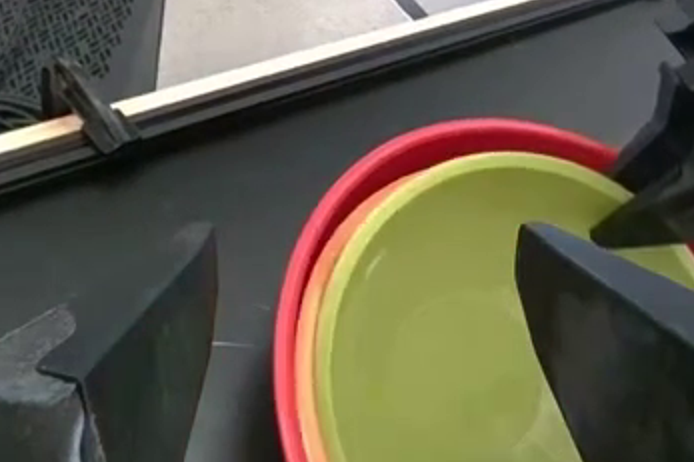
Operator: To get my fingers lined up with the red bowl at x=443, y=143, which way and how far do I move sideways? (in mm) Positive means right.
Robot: 54
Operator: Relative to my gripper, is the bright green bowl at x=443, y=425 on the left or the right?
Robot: right
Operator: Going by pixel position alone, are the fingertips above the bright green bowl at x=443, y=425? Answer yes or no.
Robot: yes
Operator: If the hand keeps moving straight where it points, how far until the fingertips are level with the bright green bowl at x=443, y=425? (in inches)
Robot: 4.6
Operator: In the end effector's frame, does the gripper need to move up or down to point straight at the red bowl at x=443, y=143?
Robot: down
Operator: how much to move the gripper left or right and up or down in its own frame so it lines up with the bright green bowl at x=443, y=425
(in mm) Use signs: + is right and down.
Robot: 46, 148
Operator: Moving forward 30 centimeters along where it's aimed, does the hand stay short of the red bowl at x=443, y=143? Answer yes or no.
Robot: no
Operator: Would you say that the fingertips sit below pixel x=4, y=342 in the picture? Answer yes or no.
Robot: no
